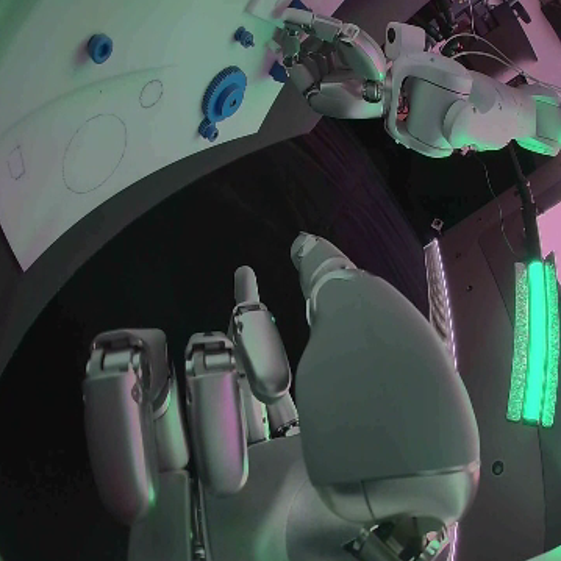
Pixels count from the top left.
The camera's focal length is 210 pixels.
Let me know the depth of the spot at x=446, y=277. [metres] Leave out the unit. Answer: 1.859
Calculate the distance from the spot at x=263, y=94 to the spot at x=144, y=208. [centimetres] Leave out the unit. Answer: 23.5
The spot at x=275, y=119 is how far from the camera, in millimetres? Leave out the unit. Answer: 475
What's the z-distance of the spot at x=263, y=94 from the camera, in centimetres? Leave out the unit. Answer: 30.6
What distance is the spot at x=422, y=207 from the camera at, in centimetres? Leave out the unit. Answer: 238.3
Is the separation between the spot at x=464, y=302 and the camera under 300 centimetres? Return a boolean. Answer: True
